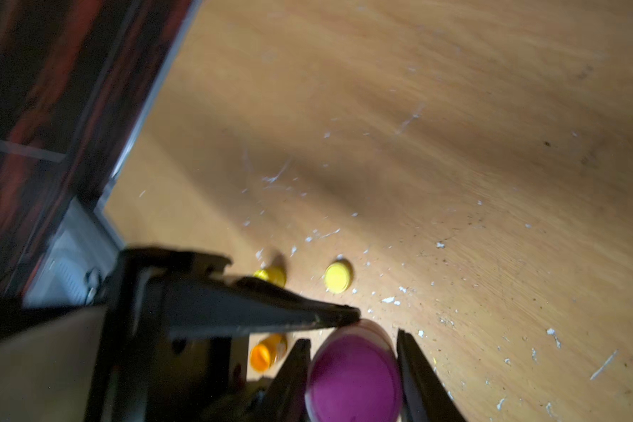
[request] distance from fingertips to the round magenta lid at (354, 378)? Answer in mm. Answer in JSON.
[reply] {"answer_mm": 17}
